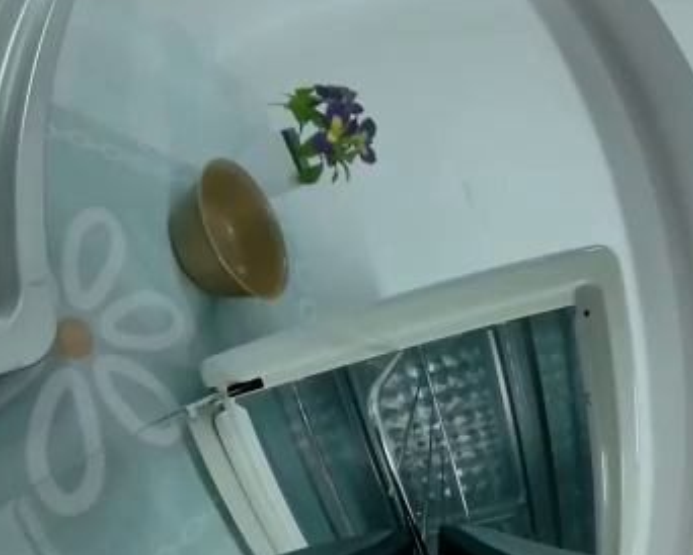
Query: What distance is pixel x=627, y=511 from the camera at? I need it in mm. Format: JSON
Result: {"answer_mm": 95}
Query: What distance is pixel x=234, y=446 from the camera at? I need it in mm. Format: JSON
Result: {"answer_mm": 168}
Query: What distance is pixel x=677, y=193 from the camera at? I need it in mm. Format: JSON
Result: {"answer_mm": 408}
